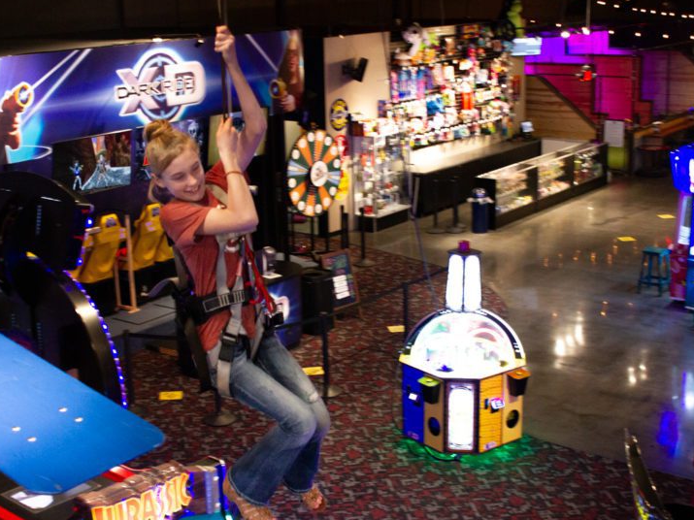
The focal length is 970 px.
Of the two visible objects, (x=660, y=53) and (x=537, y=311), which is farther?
(x=660, y=53)

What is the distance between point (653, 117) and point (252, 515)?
1929 centimetres

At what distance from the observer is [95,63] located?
392 inches

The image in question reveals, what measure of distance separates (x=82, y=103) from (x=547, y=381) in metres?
5.47

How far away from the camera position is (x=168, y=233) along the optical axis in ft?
15.2

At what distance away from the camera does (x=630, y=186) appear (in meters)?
19.1

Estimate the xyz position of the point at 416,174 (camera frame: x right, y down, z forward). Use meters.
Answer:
(1.19, -1.47, 16.61)

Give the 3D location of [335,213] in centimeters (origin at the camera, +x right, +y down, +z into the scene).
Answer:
(-19, -74, 1557)

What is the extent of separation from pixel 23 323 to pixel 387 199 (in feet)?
37.3

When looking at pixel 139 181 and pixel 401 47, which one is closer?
pixel 139 181

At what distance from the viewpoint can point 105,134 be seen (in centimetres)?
1070

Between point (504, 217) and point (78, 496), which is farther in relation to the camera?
point (504, 217)

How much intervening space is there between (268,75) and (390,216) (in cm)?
450

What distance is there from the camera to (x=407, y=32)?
52.3 ft

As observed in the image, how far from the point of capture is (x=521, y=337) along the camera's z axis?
1087cm

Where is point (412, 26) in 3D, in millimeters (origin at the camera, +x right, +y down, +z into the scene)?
(1070, -3843, 15983)

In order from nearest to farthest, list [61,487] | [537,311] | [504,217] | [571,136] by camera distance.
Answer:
1. [61,487]
2. [537,311]
3. [504,217]
4. [571,136]

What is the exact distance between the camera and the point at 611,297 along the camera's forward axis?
12.3m

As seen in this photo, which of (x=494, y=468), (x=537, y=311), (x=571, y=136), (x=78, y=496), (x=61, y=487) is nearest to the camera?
(x=61, y=487)

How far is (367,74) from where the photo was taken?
15693 millimetres

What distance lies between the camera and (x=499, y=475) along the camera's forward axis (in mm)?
7688

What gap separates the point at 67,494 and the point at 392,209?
38.6 feet

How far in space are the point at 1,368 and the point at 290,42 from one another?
1009cm
